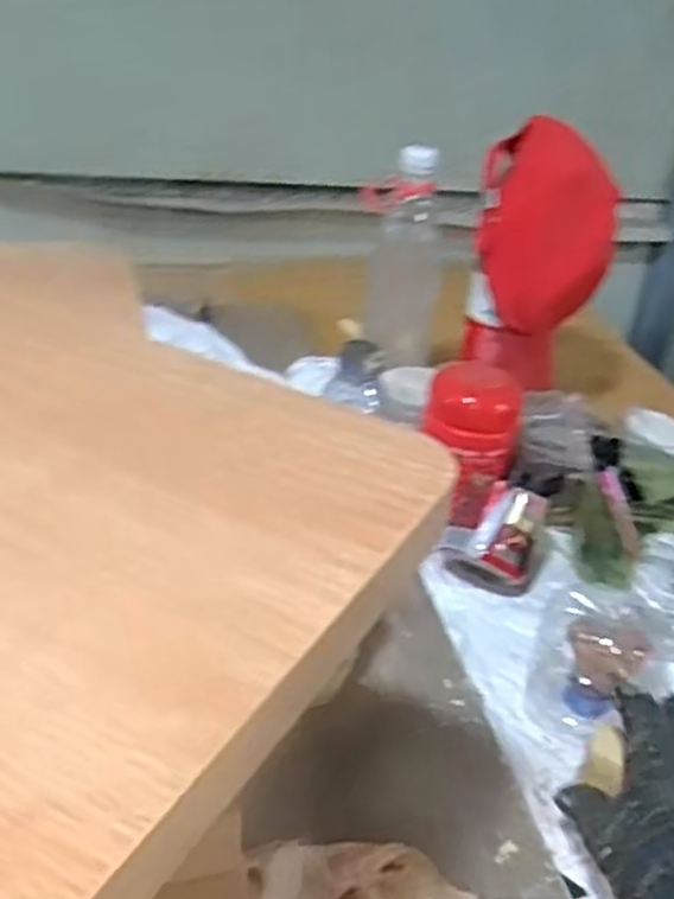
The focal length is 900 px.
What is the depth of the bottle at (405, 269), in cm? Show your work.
Edge pixels: (404, 146), (402, 366)
Physical size ≈ 21.3 cm
Size in the image = √((404 - 402)² + (366 - 146)²) = 220 px
Distance = focal length · physical size / size in the image = 900 · 21.3 / 220 = 87.1 cm
